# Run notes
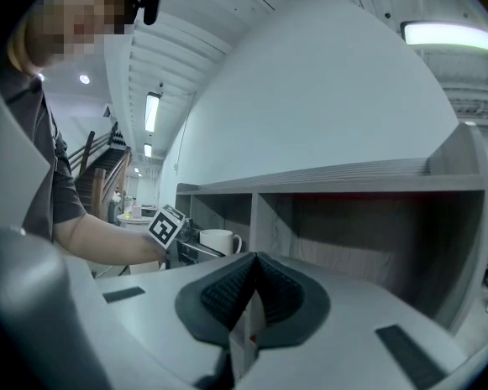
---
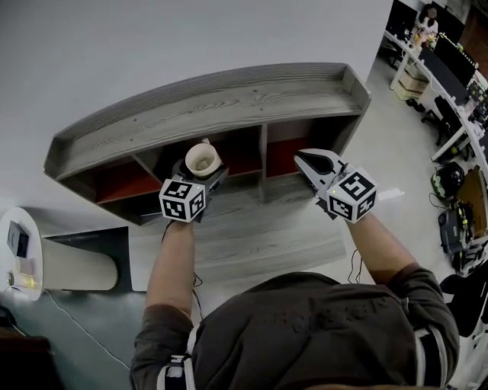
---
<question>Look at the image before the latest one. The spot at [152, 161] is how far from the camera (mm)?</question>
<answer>~4004 mm</answer>
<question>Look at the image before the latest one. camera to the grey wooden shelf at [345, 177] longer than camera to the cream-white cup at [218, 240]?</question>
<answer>no</answer>
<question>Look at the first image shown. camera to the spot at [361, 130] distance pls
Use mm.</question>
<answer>~174 mm</answer>
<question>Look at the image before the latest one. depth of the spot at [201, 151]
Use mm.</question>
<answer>~868 mm</answer>
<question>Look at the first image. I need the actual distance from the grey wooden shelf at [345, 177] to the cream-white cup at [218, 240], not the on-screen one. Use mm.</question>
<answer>~277 mm</answer>
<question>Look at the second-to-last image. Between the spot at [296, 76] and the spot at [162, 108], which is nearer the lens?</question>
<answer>the spot at [296, 76]</answer>
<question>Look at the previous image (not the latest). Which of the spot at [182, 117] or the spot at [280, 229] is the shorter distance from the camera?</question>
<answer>the spot at [280, 229]</answer>
